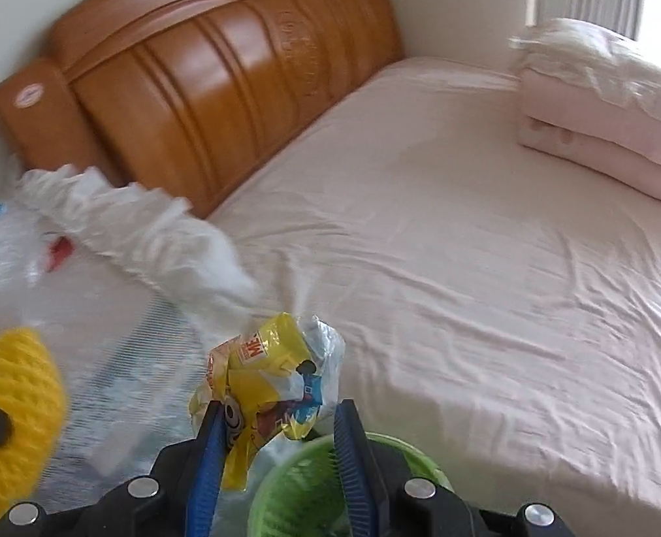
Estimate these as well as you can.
Estimate the distance that separates the sleeve @ [20, 379] and the point at [108, 222]. [centimeters] Return JSON.
Answer:
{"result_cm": 31.2}
How far back from the lens is the crumpled yellow snack wrapper @ [268, 366], in centimeters? Return JSON.
Answer:
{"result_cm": 10.6}
Which of these two is further from the camera: the sleeve @ [20, 379], the pink bed @ [477, 275]? Return JSON.
Answer:
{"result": "pink bed"}
Roughly how far is the crumpled yellow snack wrapper @ [268, 366] from the point at [287, 28] in the actual scene, in centimeters? Return JSON.
Answer:
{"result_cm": 111.2}
Does the camera see the wooden headboard @ [216, 66] at a greater distance than the point at [119, 172]? Return JSON.
Answer:
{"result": true}
